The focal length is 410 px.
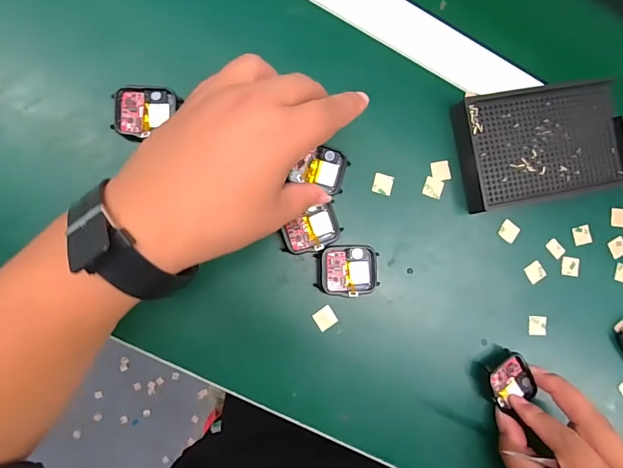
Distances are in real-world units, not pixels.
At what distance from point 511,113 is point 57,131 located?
0.355 metres

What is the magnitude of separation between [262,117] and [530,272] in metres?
0.264

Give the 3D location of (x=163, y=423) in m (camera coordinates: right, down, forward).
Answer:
(-0.358, 0.460, 0.985)

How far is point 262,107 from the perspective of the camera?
21.1 centimetres

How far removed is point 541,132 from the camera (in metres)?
0.330

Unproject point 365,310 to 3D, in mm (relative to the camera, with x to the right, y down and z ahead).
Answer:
(42, 60, 319)

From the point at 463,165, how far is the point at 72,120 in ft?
1.024

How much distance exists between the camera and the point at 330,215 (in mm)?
310

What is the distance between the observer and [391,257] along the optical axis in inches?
12.81

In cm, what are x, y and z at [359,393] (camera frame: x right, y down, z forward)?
(3.8, 12.4, 31.7)

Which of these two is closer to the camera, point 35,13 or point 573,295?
point 35,13

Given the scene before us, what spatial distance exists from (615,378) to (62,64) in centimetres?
52.0

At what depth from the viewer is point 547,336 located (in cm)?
34.0

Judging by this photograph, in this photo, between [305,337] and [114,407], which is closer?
[305,337]

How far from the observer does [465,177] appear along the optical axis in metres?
0.335

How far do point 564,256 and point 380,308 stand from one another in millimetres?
167

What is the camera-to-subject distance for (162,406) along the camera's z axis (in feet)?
3.259

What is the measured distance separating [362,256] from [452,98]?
0.153 metres

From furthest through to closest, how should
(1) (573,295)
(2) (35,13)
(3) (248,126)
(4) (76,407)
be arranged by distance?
(4) (76,407)
(1) (573,295)
(2) (35,13)
(3) (248,126)

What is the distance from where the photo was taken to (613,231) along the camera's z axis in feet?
1.153

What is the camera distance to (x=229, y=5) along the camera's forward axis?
1.069 ft

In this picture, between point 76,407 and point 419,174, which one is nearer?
point 419,174

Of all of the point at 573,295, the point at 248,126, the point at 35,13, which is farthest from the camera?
the point at 573,295
